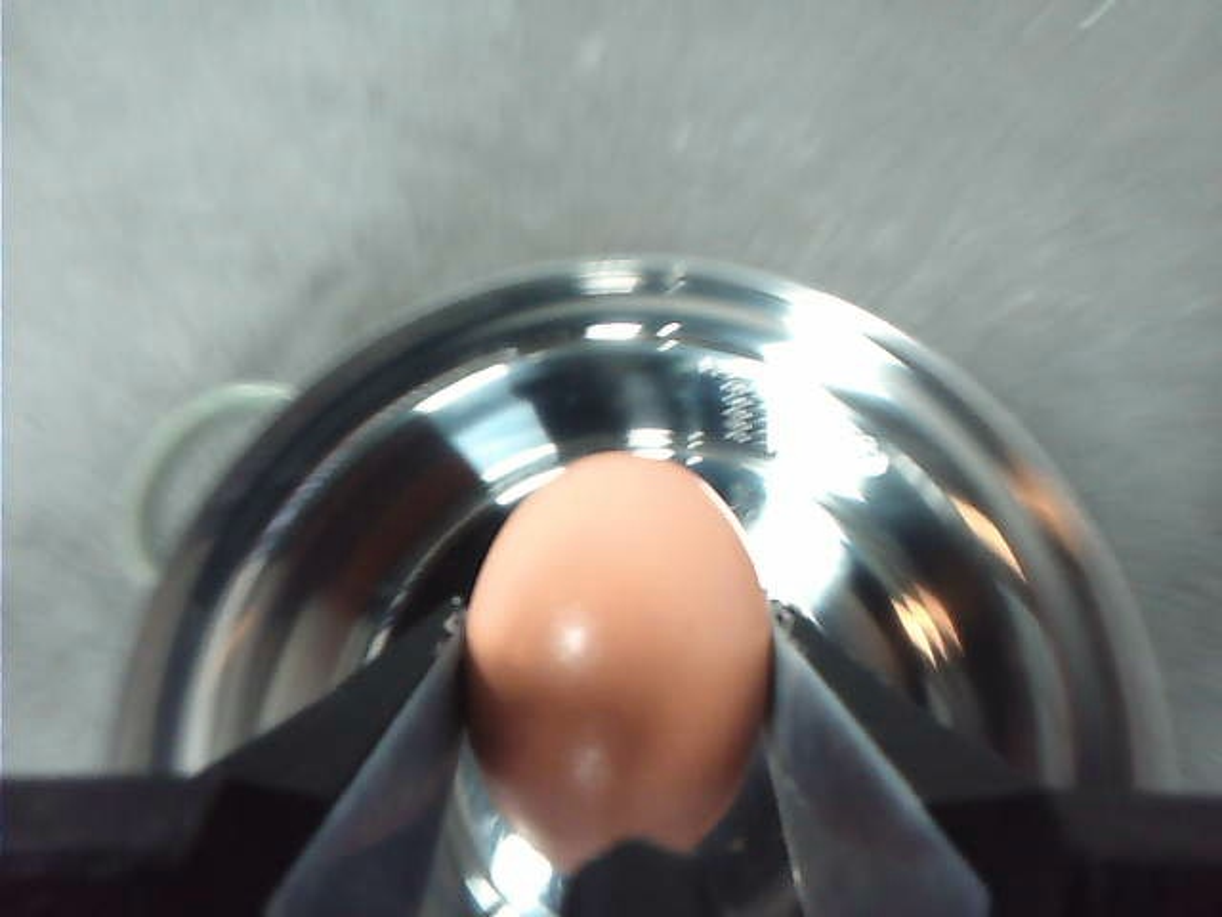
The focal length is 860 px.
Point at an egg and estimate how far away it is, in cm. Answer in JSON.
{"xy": [621, 625], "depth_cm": 10.4}
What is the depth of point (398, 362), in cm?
23.2
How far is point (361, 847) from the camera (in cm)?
8.4
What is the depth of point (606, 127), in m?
0.44
